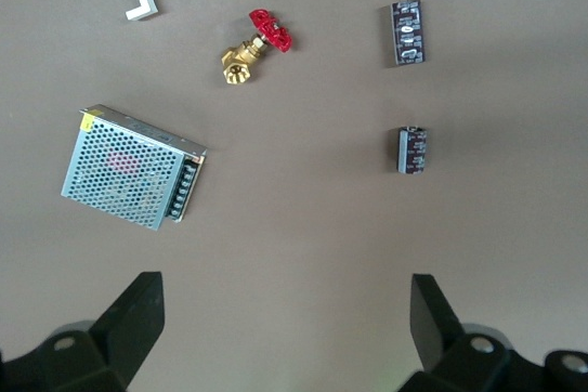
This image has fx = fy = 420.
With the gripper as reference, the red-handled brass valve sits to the left.
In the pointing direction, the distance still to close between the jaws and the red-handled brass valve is 267 millimetres.
